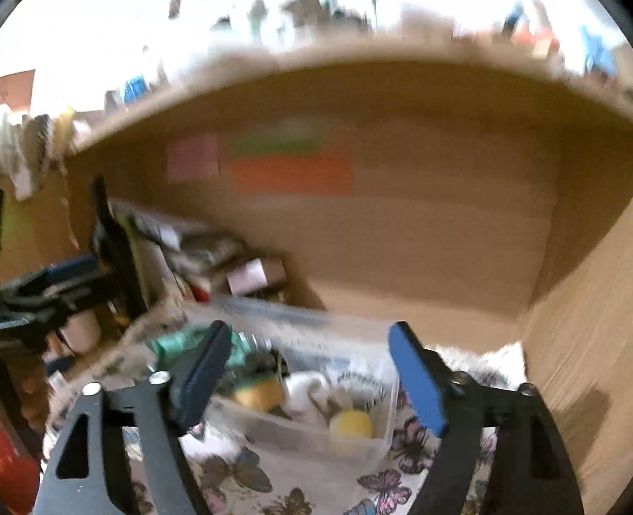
[request] how far is the surface at <283, 457> from the surface at <399, 401> in real life
[reply] Measured point to point, the surface at <399, 401> and the surface at <283, 457> are 5.9 inches apart.
[request] Report the depth value at the surface at <296, 270>.
[reply] The z-distance from the camera to the surface at <296, 270> is 17.5 inches.
[request] What is the Euclidean distance between the surface at <146, 435> and the surface at <237, 383>?
[reply] The distance of the surface at <146, 435> from the surface at <237, 383> is about 7.9 inches.
[request] The surface at <391, 286> — depth?
[reply] The camera is separated from the surface at <391, 286> by 15.6 inches.
